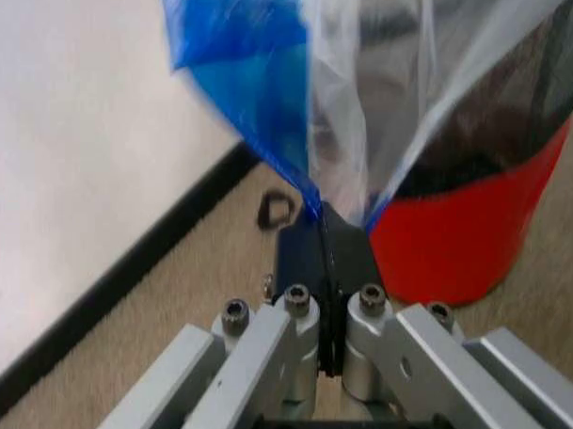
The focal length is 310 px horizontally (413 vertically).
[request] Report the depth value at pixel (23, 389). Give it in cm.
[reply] 49.4
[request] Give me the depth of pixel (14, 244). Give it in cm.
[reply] 40.3
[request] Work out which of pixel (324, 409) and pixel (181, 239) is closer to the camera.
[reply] pixel (324, 409)
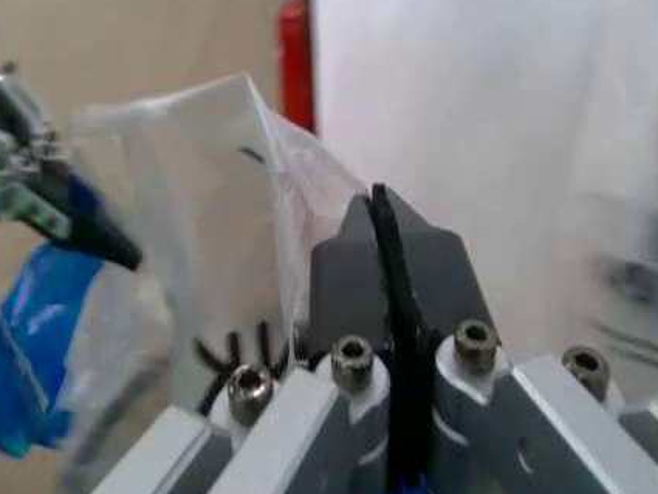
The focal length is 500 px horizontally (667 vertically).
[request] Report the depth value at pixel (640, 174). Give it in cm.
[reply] 27.6
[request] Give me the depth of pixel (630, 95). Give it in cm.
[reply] 29.4
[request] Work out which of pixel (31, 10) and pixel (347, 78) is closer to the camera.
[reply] pixel (347, 78)
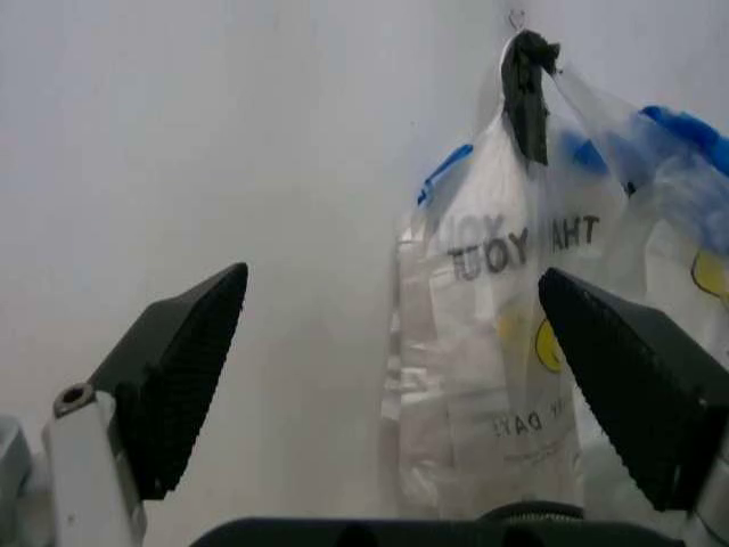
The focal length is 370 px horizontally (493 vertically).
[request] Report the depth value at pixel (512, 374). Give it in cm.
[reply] 42.6
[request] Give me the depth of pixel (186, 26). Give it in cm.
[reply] 39.4
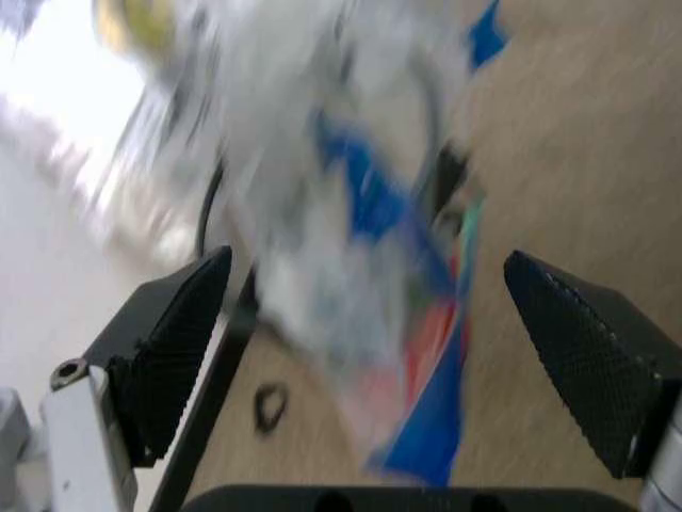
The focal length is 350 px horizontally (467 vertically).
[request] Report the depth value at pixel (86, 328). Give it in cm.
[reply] 41.1
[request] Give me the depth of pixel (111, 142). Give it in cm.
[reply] 36.5
